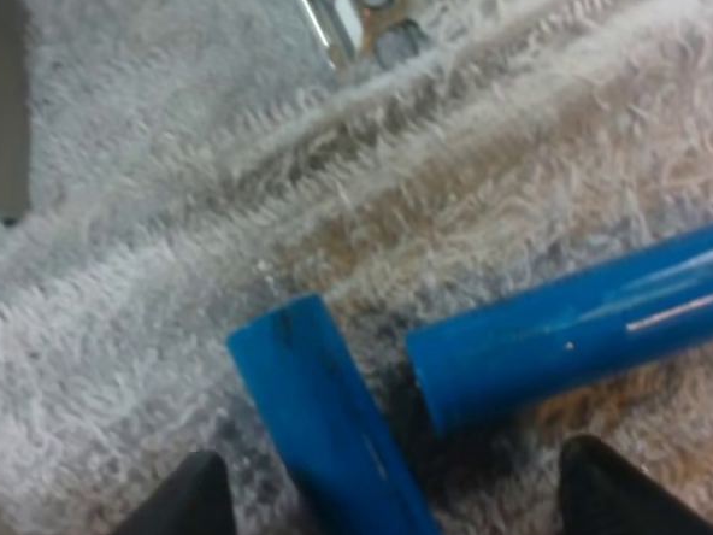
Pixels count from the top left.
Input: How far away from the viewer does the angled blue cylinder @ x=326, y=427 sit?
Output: approx. 0.118 m
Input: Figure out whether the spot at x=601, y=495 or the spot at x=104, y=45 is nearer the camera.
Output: the spot at x=601, y=495
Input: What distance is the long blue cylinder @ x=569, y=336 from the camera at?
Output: approx. 0.117 m
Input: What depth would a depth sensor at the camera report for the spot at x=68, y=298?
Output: approx. 0.134 m
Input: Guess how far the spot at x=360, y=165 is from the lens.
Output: approx. 0.133 m
